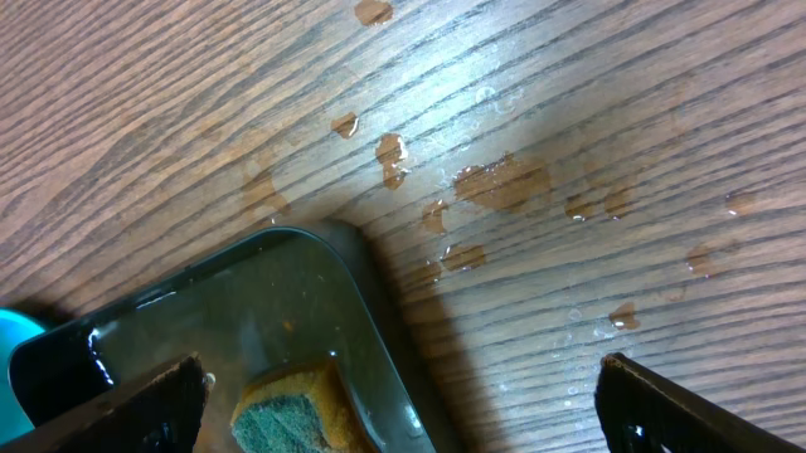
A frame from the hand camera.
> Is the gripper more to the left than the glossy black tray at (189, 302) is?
no
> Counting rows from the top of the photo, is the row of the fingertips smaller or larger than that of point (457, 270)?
larger
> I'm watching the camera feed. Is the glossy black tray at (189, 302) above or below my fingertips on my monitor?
above
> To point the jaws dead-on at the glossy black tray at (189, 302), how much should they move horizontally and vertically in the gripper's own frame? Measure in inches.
left by 4.2; down by 1.9
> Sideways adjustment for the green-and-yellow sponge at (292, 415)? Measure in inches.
left by 1.8
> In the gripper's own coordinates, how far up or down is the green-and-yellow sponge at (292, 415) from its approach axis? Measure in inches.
down by 3.1
